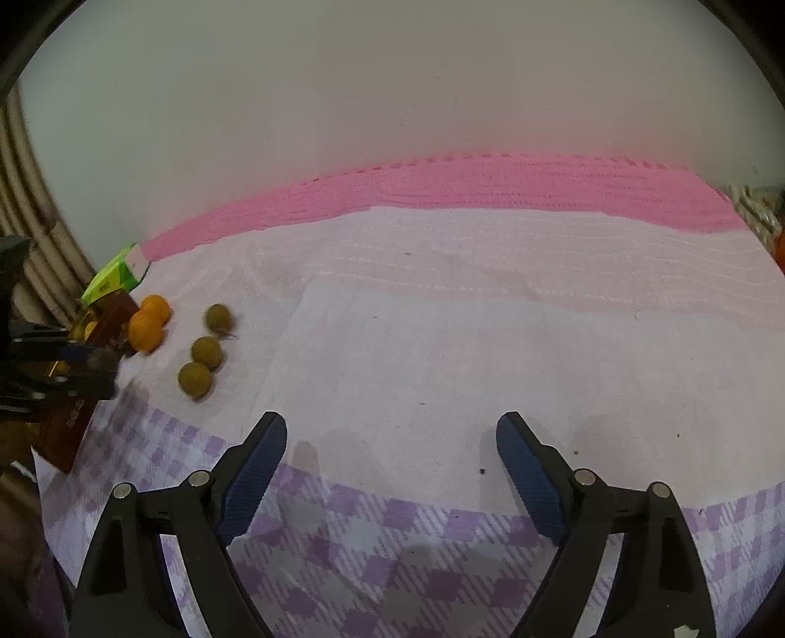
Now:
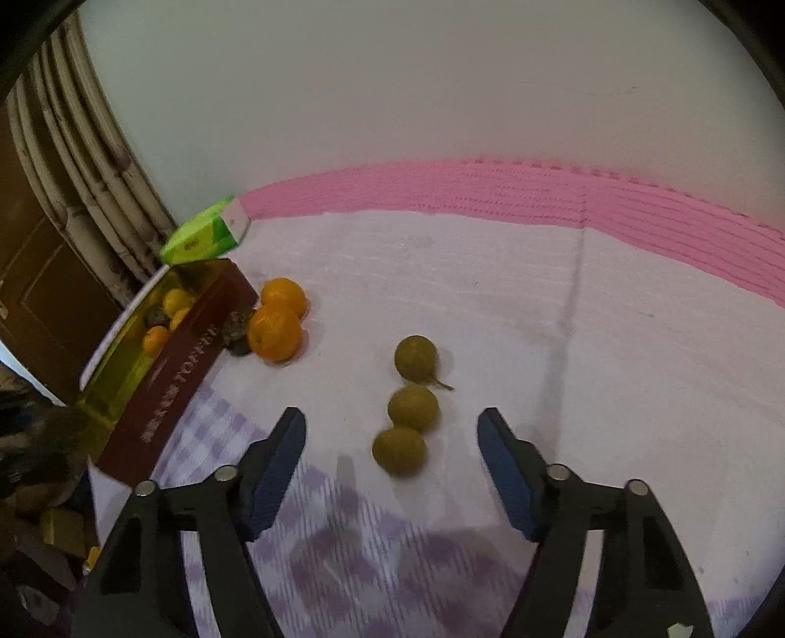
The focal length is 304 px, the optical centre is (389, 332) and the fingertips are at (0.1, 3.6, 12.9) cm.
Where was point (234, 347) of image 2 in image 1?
[125, 350]
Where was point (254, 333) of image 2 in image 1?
[132, 334]
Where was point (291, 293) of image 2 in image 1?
[158, 304]
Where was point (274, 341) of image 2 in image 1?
[143, 337]
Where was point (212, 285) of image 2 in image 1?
[109, 308]
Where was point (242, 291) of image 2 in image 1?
[131, 310]
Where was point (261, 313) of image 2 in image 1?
[135, 318]
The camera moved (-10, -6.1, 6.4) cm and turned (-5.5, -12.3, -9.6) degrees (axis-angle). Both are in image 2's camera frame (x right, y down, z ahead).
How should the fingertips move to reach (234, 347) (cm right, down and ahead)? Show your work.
Same point in image 1: (125, 350)
Lens distortion: too large to triangulate
Depth ≈ 22.3 cm
Right of the camera ≈ -12.5 cm
Down from the camera ≈ 1.2 cm
Offset = (right, down, depth) − fingertips = (-12.5, 1.2, 22.3) − (0.1, 3.6, 12.9) = (-12.6, -2.4, 9.4) cm
Is that point where the fingertips would close? no
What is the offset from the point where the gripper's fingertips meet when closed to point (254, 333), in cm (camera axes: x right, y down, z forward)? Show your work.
Same point in image 1: (132, 334)
Lens distortion: too large to triangulate
Depth ≈ 19.8 cm
Right of the camera ≈ -9.5 cm
Down from the camera ≈ 0.1 cm
Offset = (right, down, depth) − fingertips = (-9.5, 0.1, 19.8) − (0.1, 3.6, 12.9) = (-9.6, -3.5, 6.9) cm
Is that point where the fingertips would close? no
